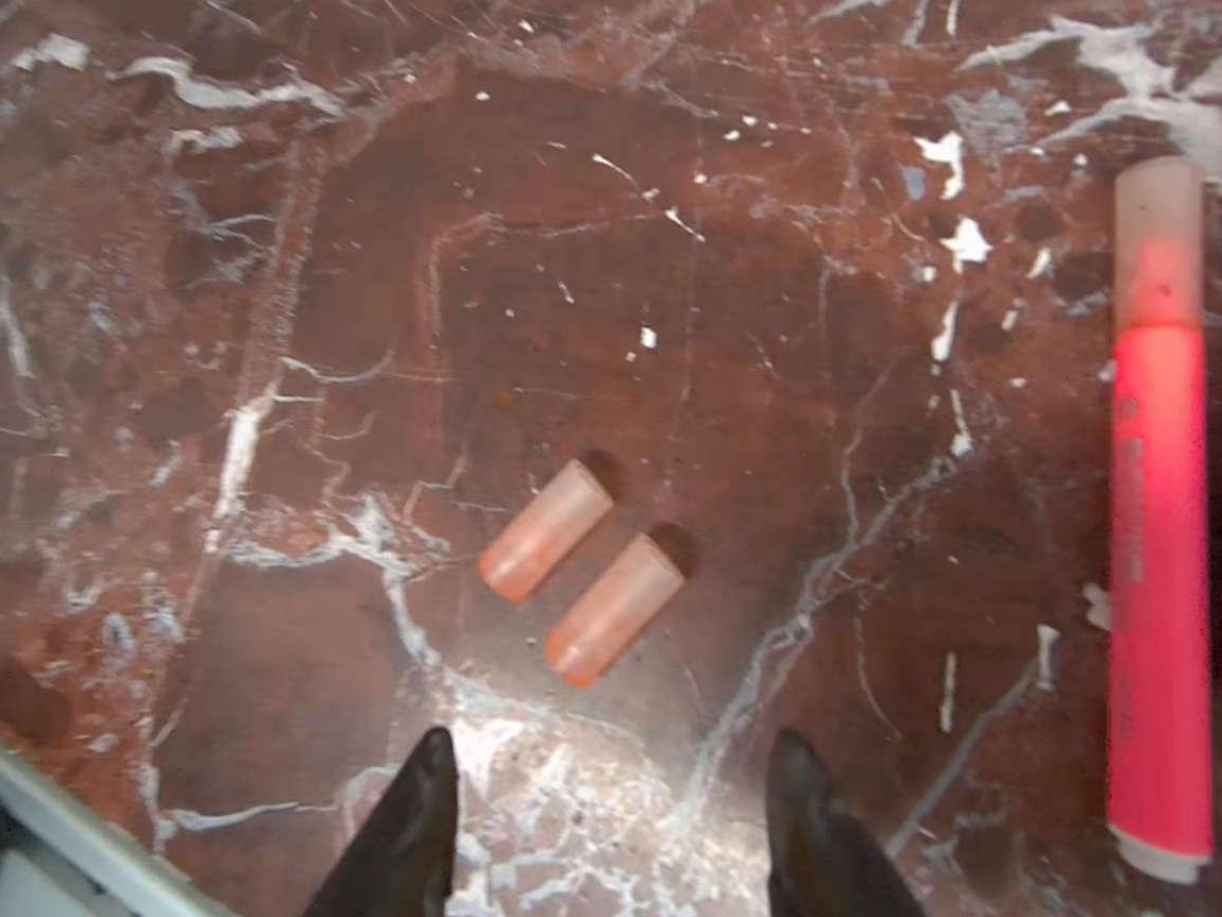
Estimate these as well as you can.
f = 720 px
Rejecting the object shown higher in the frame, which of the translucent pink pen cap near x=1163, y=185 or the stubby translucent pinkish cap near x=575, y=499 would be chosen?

the stubby translucent pinkish cap

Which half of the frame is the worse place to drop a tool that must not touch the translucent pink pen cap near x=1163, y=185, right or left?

right

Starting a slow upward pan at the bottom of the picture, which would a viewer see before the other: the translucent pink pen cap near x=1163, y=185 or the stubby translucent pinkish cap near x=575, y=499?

the stubby translucent pinkish cap

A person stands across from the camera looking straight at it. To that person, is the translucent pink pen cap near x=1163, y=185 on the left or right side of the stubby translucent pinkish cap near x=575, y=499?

left

